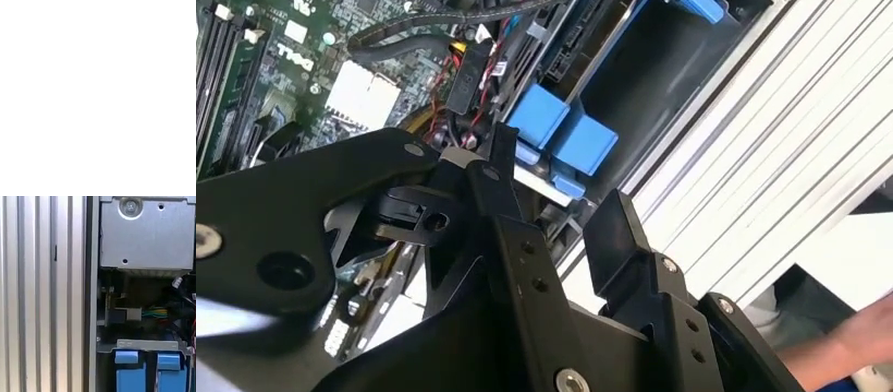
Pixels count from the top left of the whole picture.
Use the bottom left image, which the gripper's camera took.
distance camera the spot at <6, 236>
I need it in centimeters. Maybe 39.7cm.
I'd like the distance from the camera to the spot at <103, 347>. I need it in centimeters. Somewhere near 22.7cm.
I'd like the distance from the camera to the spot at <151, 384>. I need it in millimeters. It's about 229mm away.
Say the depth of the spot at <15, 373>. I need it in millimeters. Roughly 396mm.
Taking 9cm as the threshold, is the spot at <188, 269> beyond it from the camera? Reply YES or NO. YES
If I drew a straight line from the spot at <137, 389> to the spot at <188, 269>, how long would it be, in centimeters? I'd say 9.3cm.
